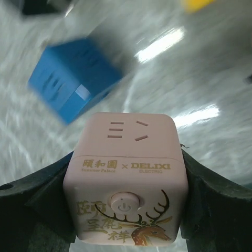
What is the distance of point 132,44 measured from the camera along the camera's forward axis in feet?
0.67

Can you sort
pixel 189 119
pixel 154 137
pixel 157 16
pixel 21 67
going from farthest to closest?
pixel 21 67 > pixel 189 119 > pixel 157 16 > pixel 154 137

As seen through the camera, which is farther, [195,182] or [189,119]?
[189,119]

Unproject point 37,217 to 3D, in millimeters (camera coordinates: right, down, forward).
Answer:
(-32, 33, 76)

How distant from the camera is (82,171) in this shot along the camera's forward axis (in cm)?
9.3

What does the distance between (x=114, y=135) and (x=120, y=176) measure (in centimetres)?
2.9

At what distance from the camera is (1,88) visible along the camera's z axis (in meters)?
0.35

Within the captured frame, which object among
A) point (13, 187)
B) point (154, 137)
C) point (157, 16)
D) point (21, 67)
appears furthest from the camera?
point (21, 67)

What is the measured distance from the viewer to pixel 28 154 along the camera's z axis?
41.7cm

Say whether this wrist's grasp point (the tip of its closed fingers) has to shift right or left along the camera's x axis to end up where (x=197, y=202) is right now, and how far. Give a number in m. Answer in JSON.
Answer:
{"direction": "right", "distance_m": 0.026}

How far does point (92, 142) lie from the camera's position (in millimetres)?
108

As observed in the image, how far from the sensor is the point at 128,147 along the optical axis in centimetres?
10.3

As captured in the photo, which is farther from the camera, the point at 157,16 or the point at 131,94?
the point at 131,94

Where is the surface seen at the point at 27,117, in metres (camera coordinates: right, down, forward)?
(-0.165, -0.014, 0.354)

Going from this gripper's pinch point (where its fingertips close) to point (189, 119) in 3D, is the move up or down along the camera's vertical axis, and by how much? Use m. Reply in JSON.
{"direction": "up", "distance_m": 0.025}

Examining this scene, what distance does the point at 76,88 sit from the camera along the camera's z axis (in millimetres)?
187

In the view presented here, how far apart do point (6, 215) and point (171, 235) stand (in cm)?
7.6

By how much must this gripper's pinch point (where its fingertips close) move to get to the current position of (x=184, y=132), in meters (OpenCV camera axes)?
(0.062, -0.011, 0.076)

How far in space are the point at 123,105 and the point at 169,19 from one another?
0.11 m

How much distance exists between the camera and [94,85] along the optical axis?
0.624ft

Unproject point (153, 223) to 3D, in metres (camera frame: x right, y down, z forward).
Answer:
(0.013, 0.046, 0.096)

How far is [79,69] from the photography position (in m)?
0.19

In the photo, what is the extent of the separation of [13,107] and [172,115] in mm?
280

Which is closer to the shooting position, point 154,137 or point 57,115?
point 154,137

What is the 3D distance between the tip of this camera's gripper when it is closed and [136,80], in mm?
99

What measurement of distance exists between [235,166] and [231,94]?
82 mm

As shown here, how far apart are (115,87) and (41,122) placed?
6.54 inches
